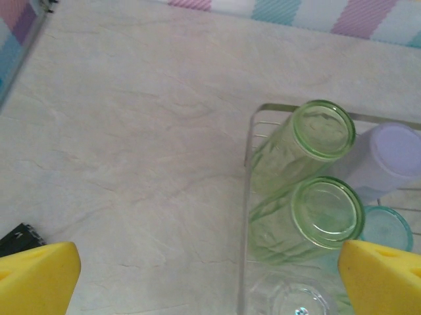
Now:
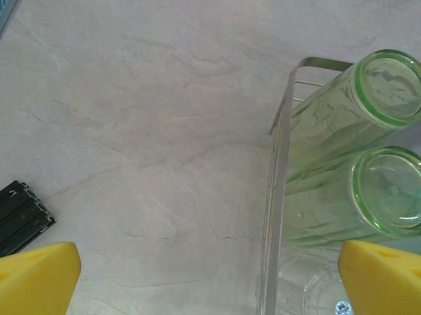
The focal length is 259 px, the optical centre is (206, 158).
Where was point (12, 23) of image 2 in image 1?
[18, 86]
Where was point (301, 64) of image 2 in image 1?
[259, 109]
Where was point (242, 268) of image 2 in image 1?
[226, 289]
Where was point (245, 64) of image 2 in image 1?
[219, 106]
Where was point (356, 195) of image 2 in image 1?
[297, 217]
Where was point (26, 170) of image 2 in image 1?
[30, 213]
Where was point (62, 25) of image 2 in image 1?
[60, 84]
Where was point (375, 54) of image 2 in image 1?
[308, 104]
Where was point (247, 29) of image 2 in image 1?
[220, 76]
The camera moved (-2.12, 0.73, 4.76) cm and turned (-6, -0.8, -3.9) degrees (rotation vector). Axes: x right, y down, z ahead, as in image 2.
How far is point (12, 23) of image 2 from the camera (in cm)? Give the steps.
In image 1: (18, 86)
Lens distortion: small
Without the rotation = (18, 86) rotated by (6, 0.8, 3.9) degrees = (23, 44)
Parallax in y = 44 − 23 = 21 px
Pixels from centre = 44 − 158 = -114 px
Depth = (focal length × move down − pixels from centre × move ahead) / parallax = (259 × 0.73 − (-114) × 4.76) / 21 = (189.07 − (-542.64)) / 21 = 731.71 / 21 = 34.8 cm
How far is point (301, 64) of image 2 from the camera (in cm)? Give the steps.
In image 1: (259, 109)
Lens distortion: small
Without the rotation = (259, 109) rotated by (6, 0.8, 3.9) degrees = (268, 84)
Parallax in x = 268 − 301 = -33 px
Pixels from centre = 268 − 206 = 62 px
Depth = (focal length × move right − pixels from centre × move ahead) / parallax = (259 × (-2.12) − 62 × 4.76) / (-33) = (-549.08 − 295.12) / (-33) = -844.2 / (-33) = 25.6 cm
